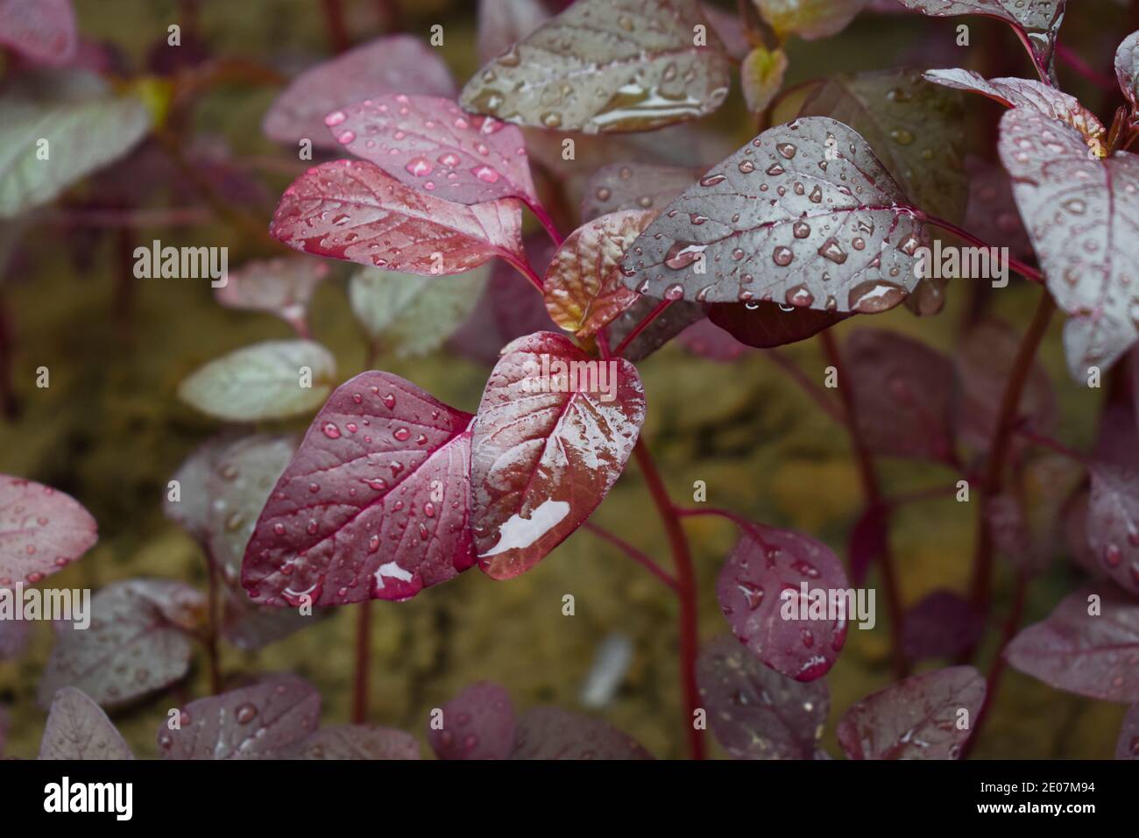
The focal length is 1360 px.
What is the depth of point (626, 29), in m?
0.222
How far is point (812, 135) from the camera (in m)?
0.191
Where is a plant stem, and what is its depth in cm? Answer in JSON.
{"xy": [682, 593], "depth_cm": 23.3}
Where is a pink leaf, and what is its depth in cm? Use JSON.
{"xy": [392, 221], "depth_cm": 20.2}
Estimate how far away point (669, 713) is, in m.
0.312
